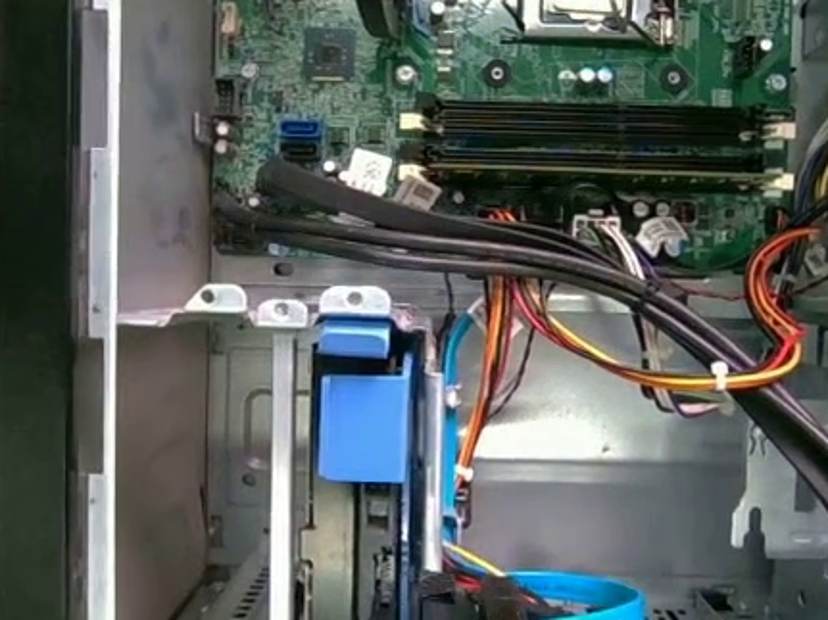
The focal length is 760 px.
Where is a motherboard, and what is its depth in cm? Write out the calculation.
Pixel: (535, 27)
Opposite edges: (216, 42), (790, 54)
Size in the image = sqrt((790 - 216)**2 + (54 - 42)**2) = 574 px
Real size ~ 24.3 cm
Distance = focal length * real size / size in the image = 760 * 24.3 / 574 = 32.2 cm
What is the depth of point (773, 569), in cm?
34.0
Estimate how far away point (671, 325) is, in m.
0.258
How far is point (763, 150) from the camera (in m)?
0.308
